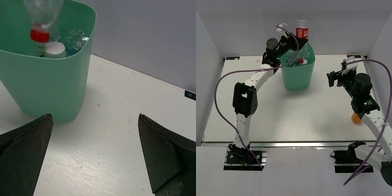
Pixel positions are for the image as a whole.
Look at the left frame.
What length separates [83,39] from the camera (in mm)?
371

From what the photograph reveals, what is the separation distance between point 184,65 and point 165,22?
163 mm

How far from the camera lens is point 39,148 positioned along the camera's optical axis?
11.8cm

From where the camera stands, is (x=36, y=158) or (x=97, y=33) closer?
(x=36, y=158)

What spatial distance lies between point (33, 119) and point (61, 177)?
7.35 inches

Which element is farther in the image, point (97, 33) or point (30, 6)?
point (97, 33)

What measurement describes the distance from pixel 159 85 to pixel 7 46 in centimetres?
50.5

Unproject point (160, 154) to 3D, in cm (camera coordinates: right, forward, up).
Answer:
(3.7, 9.2, -3.3)

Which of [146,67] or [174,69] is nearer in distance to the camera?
[174,69]

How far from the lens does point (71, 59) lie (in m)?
0.27

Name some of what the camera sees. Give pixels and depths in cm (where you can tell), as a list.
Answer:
- bin (32, 78): 29.5 cm
- clear bottle (75, 39)
- white-capped bottle (55, 49): 31.1 cm

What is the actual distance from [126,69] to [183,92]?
23.6 centimetres

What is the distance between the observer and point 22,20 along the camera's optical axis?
40.0 cm

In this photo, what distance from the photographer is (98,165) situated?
1.363 ft

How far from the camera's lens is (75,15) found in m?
0.39

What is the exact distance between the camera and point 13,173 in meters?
0.09

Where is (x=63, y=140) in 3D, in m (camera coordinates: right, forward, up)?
(-0.096, 0.444, -0.119)

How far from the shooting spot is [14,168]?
85mm
